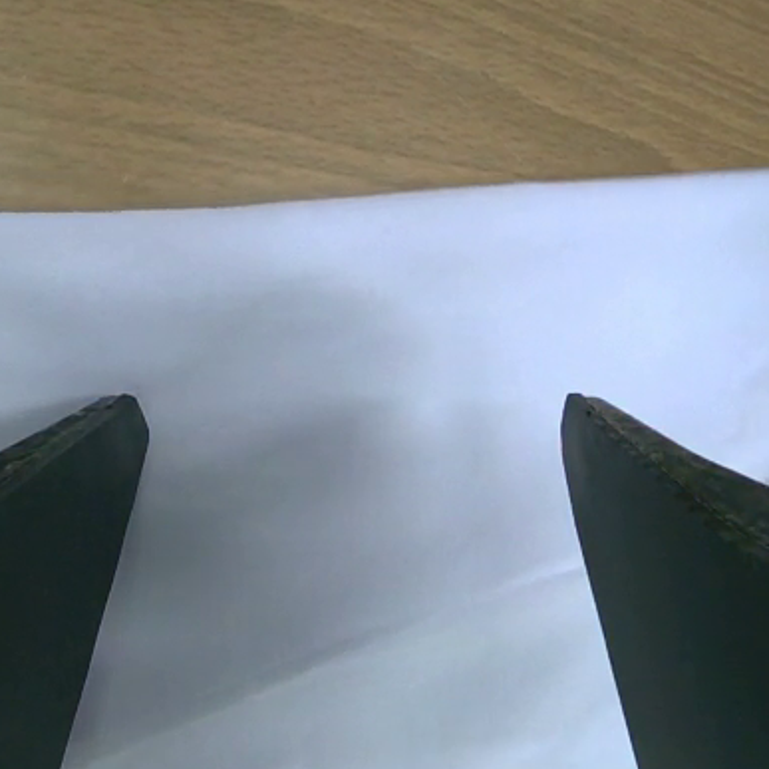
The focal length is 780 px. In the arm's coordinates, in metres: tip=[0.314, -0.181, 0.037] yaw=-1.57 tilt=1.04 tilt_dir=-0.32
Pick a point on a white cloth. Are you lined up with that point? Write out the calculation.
White cloth: at (350, 607)
Going straight down, the gripper lands at: (304, 410)
Gap right in the image ≈ 0.013 m
Gap up in the image ≈ -0.044 m
Image right, in the arm's axes = (cos(yaw), sin(yaw)) = (cos(-1.57), sin(-1.57)) = (0.001, -1.000)
Image up, in the arm's axes = (-sin(yaw), cos(yaw)) = (1.000, 0.001)
Move = gap right * image right + gap up * image up = 0.013 * (0.001, -1.000) + (-0.044) * (1.000, 0.001) = (-0.044, -0.013) m
New position = tip + move = (0.314, -0.181) + (-0.044, -0.013) = (0.270, -0.194) m
Distance to move = sqrt((-0.044)^2 + (-0.013)^2) = 0.046 m
Lined up (within 0.02 m)? 0.046 >= 0.02, so no
